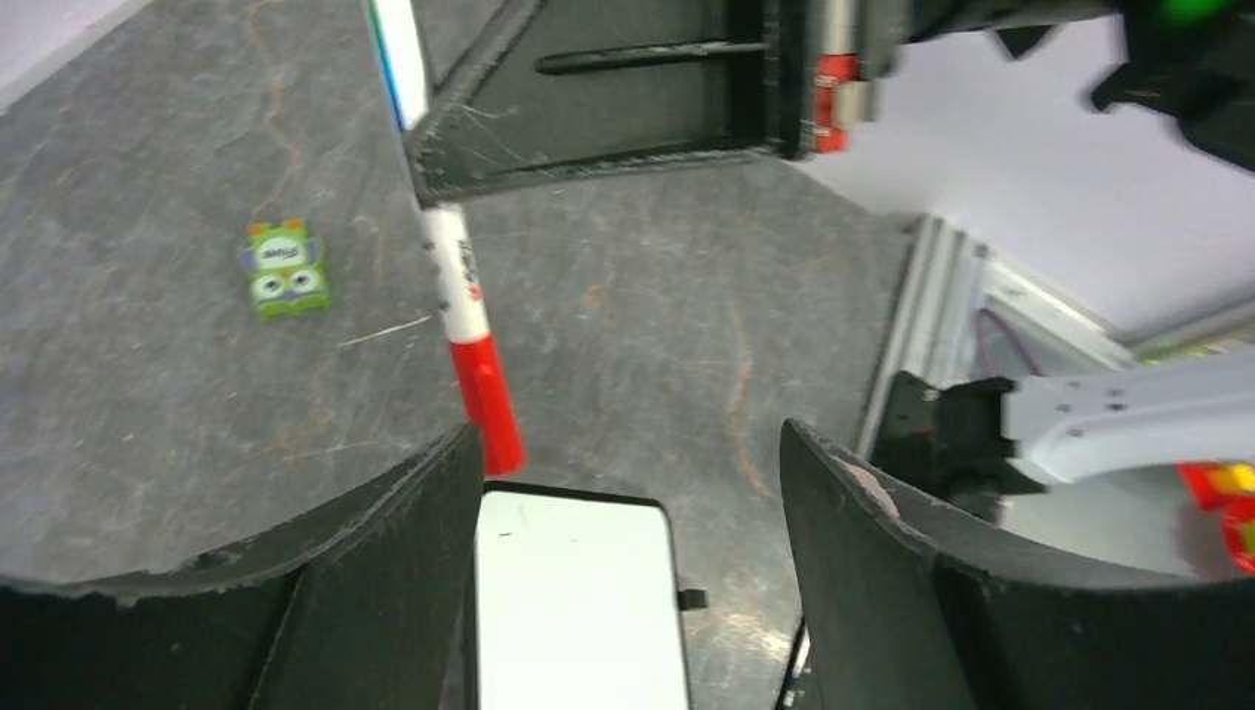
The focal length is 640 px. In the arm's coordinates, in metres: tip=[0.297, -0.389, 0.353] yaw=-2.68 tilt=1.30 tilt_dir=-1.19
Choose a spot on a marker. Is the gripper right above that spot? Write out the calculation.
Marker: at (446, 237)
Where the gripper would land: (529, 543)
Error right in the image ≈ -0.045 m
Error up in the image ≈ 0.039 m
Image right, in the arm's axes = (cos(yaw), sin(yaw)) = (cos(-2.68), sin(-2.68)) = (-0.895, -0.445)
Image up, in the arm's axes = (-sin(yaw), cos(yaw)) = (0.445, -0.895)
Move = error right × image right + error up × image up = -0.045 × (-0.895, -0.445) + 0.039 × (0.445, -0.895) = (0.058, -0.015) m
Target = tip + move = (0.297, -0.389) + (0.058, -0.015) = (0.355, -0.404) m
Length of the move = √(0.058² + (-0.015)²) = 0.060 m
Lined up (within 0.02 m)? 0.060 ≥ 0.02, so no
